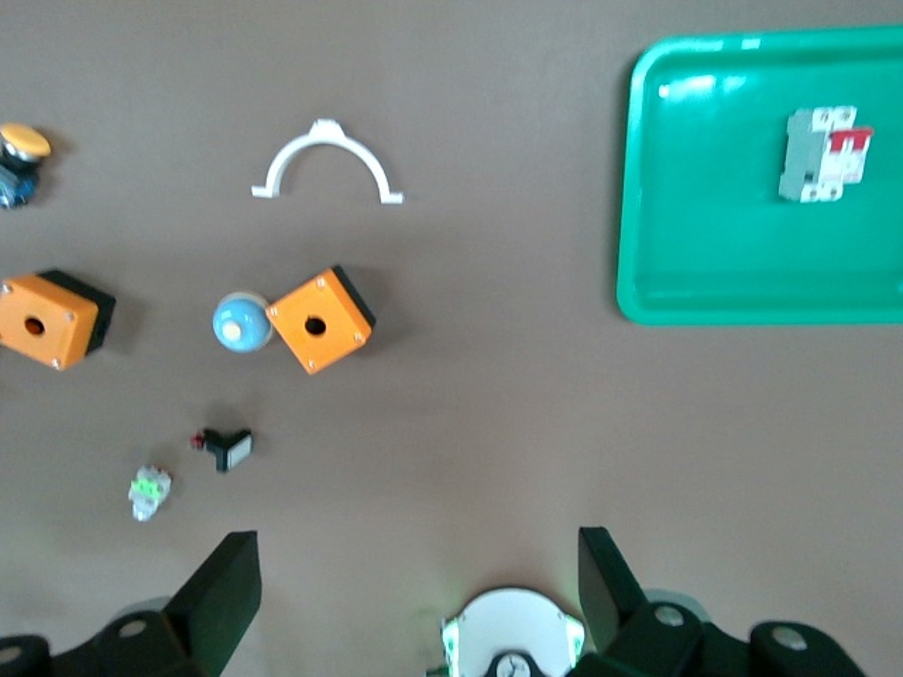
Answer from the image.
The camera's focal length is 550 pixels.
[request] Figure out the three-component gripper-frame offset to the orange-capped switch at [325, 320].
[reply] 113 mm to the left, 36 mm up and 380 mm forward to get there.
